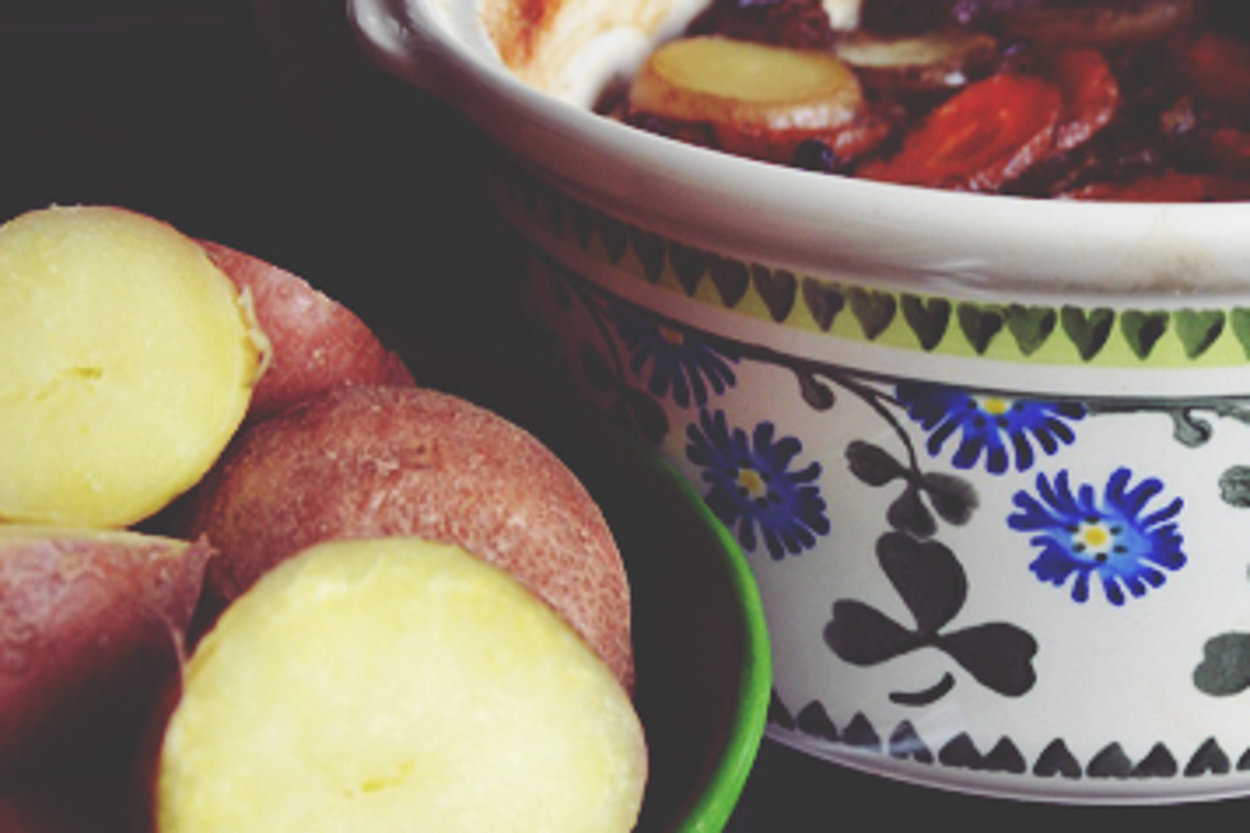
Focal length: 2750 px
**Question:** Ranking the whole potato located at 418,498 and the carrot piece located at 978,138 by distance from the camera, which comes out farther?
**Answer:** the carrot piece

